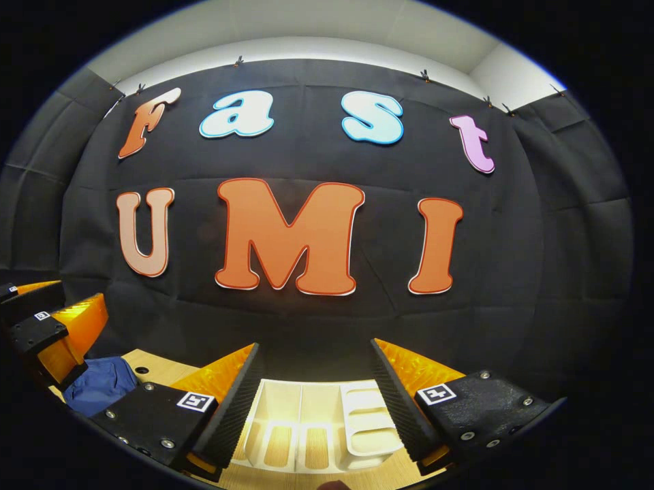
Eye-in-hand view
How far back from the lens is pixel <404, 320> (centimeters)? 56.3 centimeters or so.
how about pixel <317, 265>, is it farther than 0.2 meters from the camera Yep.
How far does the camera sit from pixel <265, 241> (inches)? Depth: 20.3 inches.
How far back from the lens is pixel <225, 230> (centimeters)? 51.5 centimeters.
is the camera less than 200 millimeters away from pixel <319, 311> Nope.
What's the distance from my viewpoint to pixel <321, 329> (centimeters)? Roughly 55.4 centimeters from the viewpoint.
